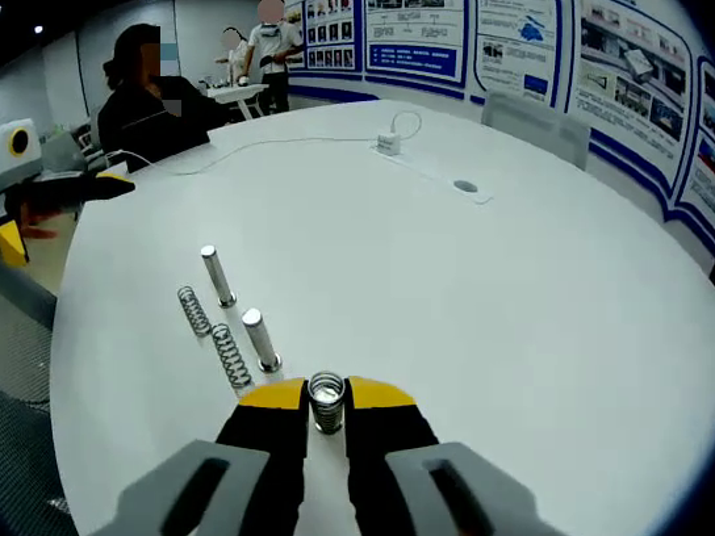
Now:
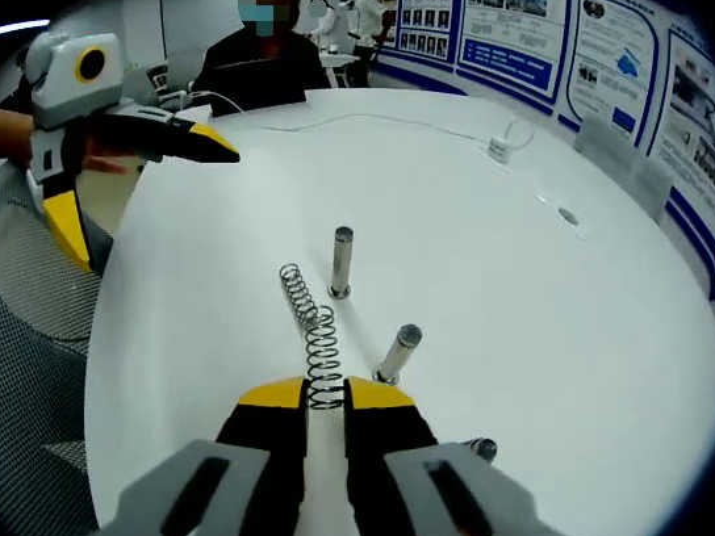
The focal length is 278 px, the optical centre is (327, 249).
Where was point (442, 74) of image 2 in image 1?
[352, 83]
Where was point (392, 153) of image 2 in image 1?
[282, 173]
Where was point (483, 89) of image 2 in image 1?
[392, 90]
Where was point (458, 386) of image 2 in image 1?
[341, 362]
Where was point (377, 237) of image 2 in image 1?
[262, 250]
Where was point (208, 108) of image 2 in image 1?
[123, 165]
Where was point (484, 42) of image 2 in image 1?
[388, 44]
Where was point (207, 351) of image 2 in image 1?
[134, 368]
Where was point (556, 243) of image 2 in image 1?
[449, 214]
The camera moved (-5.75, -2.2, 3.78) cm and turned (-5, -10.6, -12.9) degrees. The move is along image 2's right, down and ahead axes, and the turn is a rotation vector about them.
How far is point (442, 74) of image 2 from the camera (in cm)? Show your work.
Match in image 1: (352, 83)
Lens distortion: too large to triangulate
Estimated depth: about 240.3 cm
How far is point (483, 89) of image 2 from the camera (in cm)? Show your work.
Match in image 1: (392, 90)
Lens distortion: too large to triangulate
Estimated depth: about 198.5 cm
